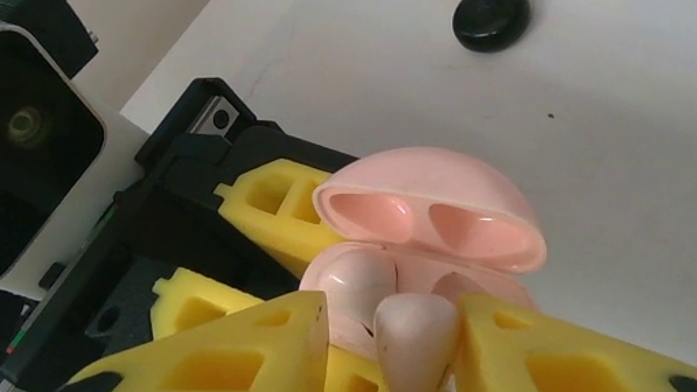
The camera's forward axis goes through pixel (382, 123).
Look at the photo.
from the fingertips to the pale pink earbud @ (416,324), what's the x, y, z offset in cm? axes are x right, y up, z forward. (0.3, 0.5, -1.6)
